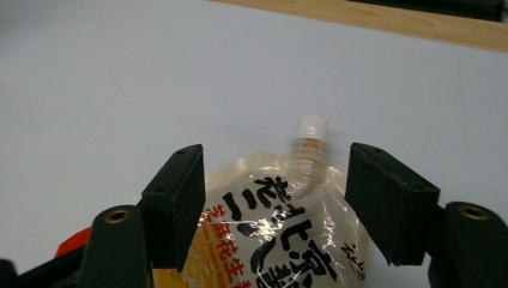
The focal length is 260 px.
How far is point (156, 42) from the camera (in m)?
0.246
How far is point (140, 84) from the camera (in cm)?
21.5
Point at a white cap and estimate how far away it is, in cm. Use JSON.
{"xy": [313, 124], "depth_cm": 15.7}
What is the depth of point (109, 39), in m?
0.257
